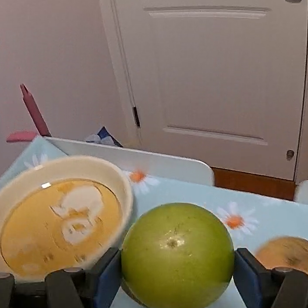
Prompt: distance the brownish-yellow fruit near (294,254) and the big green fruit near (178,256)
Answer in mm. No need to be exact. Use a full sentence.
Response: Measured point to point, the brownish-yellow fruit near (294,254) and the big green fruit near (178,256) are 170 millimeters apart.

Prompt: Which one is deeper in the image, the spot at pixel (76,242) or the brownish-yellow fruit near (294,254)? Use a full sentence.
Response: Between the brownish-yellow fruit near (294,254) and the spot at pixel (76,242), the greater distance from the camera belongs to the spot at pixel (76,242).

Prompt: At what distance from the camera does the white door near (215,39) appear, in mm? No need to be exact. Use a full sentence.
Response: Seen from the camera, the white door near (215,39) lies at a depth of 1156 millimeters.

Prompt: How far is the spot at pixel (156,94) from me, looking through this camera, in mm? No need to be exact. Use a full sentence.
Response: Along the camera's viewing axis, the spot at pixel (156,94) is 1436 millimeters out.

Prompt: What is the depth value of the daisy-print tablecloth near (281,210), in mm? No need to be exact. Use a full sentence.
Response: The daisy-print tablecloth near (281,210) is at a depth of 350 millimeters.

Prompt: Tell which is farther away: the spot at pixel (283,139) or the big green fruit near (178,256). Use a full sentence.
Response: Given the spot at pixel (283,139) and the big green fruit near (178,256), the farther one from the lens is the spot at pixel (283,139).

Prompt: Which is farther from the spot the photo was taken from, the spot at pixel (297,278) or the spot at pixel (84,2)? Use a full sentence.
Response: From the camera's viewpoint, the farther of the spot at pixel (297,278) and the spot at pixel (84,2) is the spot at pixel (84,2).

Prompt: Distance to the spot at pixel (204,273) exceeds distance to the spot at pixel (256,305) by how much, in mm? No need to be exact. Use a full sentence.
Response: Seen from the camera, the spot at pixel (204,273) lies further off than the spot at pixel (256,305) by about 22 millimeters.

